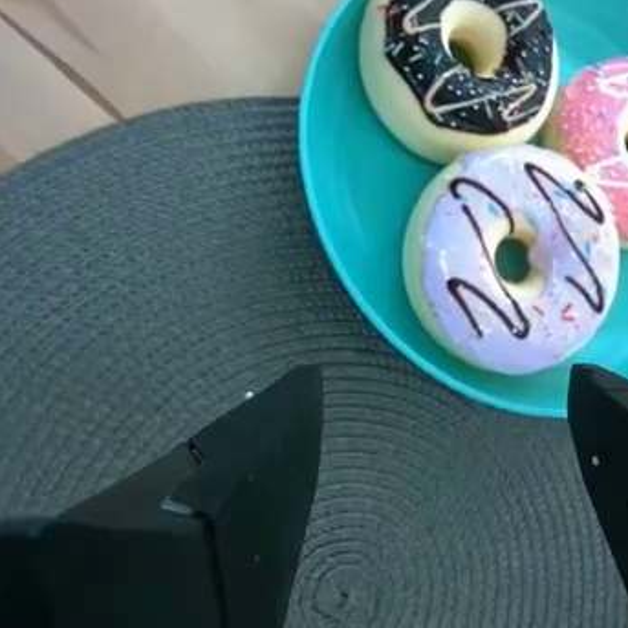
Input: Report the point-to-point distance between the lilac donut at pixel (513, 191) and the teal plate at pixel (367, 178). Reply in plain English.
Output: 6.0 centimeters or so.
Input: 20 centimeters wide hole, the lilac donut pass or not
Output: yes
